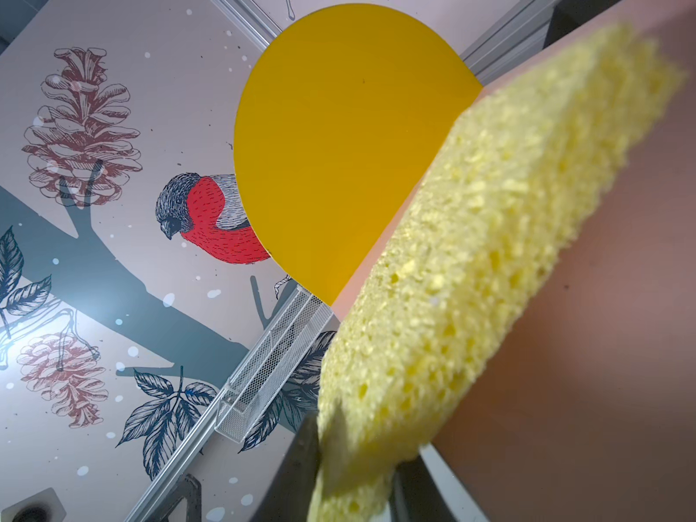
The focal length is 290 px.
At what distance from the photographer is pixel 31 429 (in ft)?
1.66

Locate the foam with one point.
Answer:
[476, 272]

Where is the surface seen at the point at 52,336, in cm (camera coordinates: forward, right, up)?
(50.2, -49.9, -11.8)

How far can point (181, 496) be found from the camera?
0.23 meters

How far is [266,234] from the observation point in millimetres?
197

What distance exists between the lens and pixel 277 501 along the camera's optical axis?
62 mm

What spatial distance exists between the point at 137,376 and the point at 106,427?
0.315ft

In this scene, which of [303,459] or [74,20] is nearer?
[303,459]

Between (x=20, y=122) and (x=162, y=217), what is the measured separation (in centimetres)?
23.6

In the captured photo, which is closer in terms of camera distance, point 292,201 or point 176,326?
point 292,201

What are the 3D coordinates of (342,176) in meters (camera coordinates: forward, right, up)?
(0.206, -0.004, 0.056)

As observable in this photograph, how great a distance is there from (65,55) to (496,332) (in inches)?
27.95

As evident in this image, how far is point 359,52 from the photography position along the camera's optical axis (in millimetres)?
200

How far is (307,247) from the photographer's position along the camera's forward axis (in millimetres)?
205

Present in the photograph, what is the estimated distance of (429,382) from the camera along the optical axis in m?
0.07

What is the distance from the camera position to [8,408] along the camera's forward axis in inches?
19.43

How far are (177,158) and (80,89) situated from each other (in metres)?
0.17

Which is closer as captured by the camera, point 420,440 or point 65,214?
point 420,440
